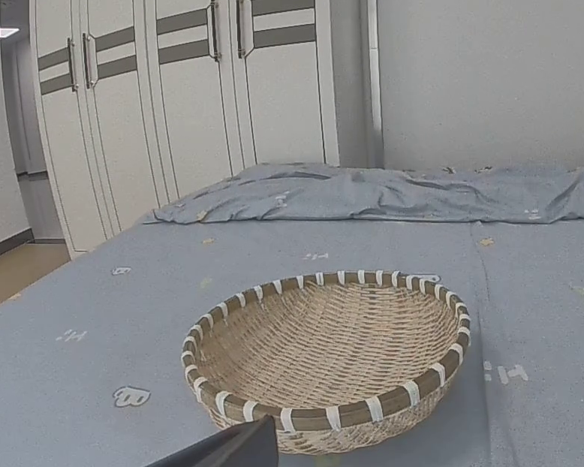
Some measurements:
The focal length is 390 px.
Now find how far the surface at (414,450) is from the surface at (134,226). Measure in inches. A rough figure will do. Roughly 42 in
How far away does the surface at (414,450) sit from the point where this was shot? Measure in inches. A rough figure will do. Roughly 12 in
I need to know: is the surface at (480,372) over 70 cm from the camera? Nope
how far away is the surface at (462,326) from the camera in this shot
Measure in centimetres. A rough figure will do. Roughly 31 cm
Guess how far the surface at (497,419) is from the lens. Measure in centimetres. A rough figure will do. Roughly 29 cm
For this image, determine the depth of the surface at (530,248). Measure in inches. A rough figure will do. Roughly 24 in
